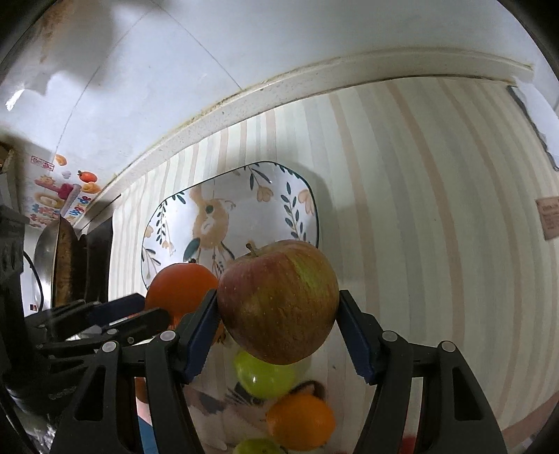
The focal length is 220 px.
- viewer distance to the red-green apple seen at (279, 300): 8.8 centimetres
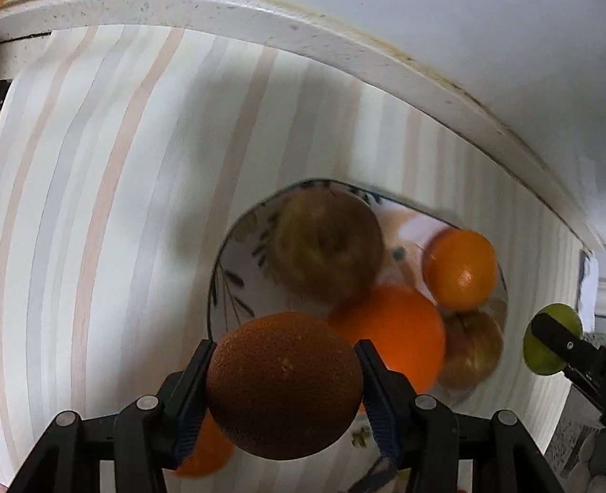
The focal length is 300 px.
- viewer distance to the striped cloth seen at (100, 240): 16.2 centimetres
